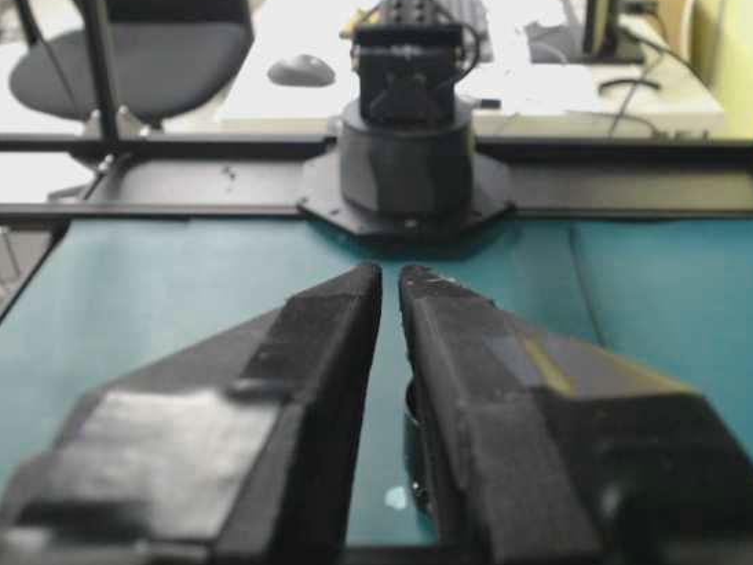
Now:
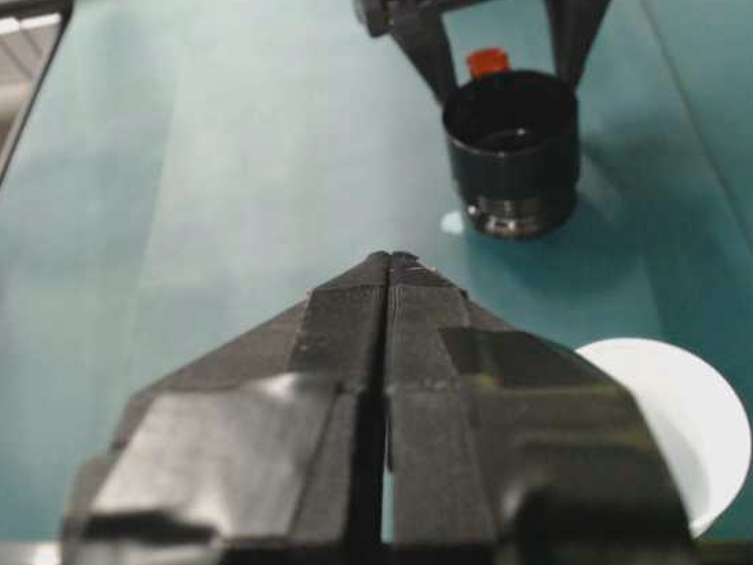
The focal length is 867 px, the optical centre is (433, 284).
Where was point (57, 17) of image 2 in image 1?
[49, 233]
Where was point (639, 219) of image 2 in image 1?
hidden
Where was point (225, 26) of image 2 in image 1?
[208, 272]
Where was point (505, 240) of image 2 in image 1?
hidden
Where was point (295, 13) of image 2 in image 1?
[277, 272]
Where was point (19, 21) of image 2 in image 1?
[12, 231]
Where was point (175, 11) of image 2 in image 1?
[164, 250]
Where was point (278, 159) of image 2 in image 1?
hidden
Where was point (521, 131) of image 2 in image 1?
hidden
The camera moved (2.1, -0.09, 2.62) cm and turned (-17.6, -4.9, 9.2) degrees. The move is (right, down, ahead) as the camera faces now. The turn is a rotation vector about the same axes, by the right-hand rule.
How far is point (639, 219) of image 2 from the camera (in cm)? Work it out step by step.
Same point in image 1: hidden, so can't triangulate
Depth: about 46.7 cm
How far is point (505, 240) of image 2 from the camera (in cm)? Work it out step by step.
Same point in image 1: hidden, so can't triangulate
Depth: about 47.1 cm
